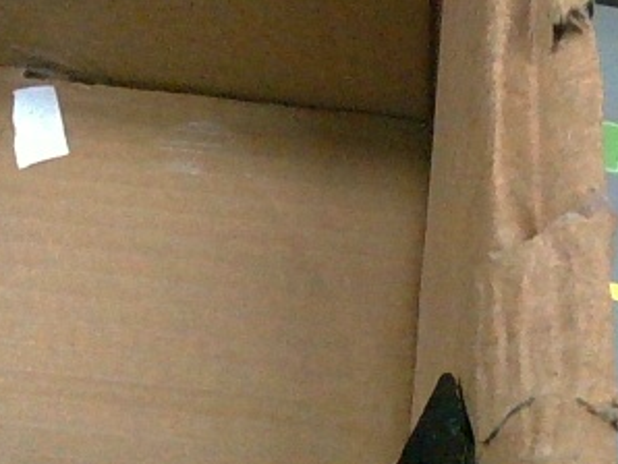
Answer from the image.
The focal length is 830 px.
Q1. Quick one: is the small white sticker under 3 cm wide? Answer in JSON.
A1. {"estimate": true}

